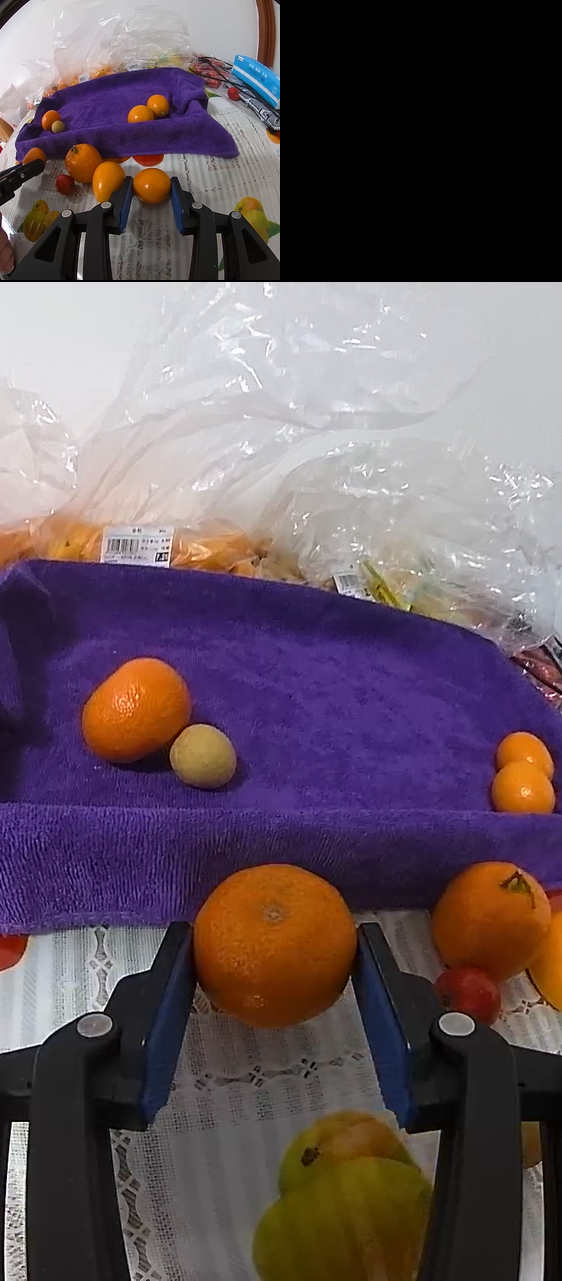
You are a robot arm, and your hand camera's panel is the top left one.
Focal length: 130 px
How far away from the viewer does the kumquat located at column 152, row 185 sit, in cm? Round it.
The kumquat located at column 152, row 185 sits about 10 cm away.
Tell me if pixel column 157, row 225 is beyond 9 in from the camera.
no
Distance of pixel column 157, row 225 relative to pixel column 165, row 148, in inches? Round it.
Somewhere around 3 in.
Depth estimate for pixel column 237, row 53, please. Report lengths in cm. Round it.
That's 32 cm.
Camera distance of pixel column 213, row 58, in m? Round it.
Estimated at 0.28 m.
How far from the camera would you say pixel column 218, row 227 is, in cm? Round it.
6 cm or so.
